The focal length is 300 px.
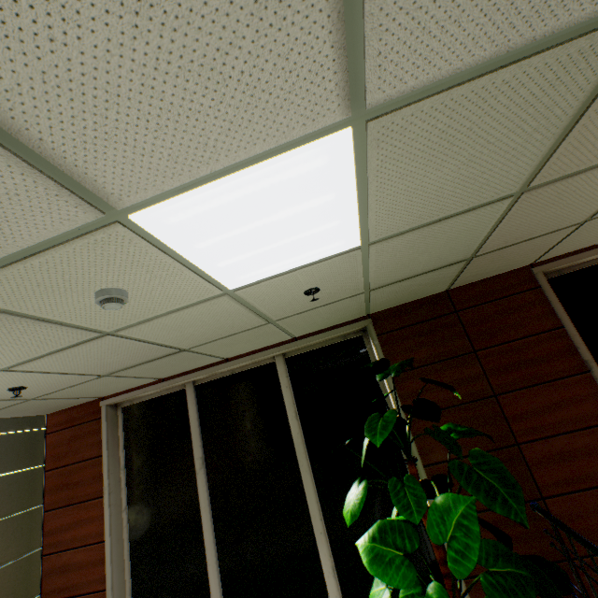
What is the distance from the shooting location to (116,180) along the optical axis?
41.1 inches

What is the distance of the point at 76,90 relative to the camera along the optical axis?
766 millimetres

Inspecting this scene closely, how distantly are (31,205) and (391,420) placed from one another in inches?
92.9

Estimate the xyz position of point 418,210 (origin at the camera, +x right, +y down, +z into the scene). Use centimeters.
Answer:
(70, -52, 176)

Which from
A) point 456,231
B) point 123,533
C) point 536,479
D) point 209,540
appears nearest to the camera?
point 456,231

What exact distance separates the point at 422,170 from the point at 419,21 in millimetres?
670

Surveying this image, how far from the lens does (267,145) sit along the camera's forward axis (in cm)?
107

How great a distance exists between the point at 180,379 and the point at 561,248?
16.1 ft

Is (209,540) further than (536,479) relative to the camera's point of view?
Yes

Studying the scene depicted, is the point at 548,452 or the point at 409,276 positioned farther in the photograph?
the point at 548,452

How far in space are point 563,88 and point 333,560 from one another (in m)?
4.38

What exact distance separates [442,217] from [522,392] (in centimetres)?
253

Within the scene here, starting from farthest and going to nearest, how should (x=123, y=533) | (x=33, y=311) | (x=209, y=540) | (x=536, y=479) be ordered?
1. (x=123, y=533)
2. (x=209, y=540)
3. (x=536, y=479)
4. (x=33, y=311)

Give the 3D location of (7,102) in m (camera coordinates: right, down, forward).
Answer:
(-0.73, -0.49, 0.75)

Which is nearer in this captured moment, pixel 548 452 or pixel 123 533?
pixel 548 452

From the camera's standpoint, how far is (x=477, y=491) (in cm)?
191

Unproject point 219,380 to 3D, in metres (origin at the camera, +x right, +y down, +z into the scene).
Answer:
(-1.14, 1.16, 4.25)

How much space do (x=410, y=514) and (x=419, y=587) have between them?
0.42 meters

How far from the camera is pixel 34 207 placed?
1.06 m

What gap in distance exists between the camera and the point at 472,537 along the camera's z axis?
5.60 ft

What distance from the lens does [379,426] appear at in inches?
88.3

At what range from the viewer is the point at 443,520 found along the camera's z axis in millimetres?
1892

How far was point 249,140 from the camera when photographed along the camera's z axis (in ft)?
3.39
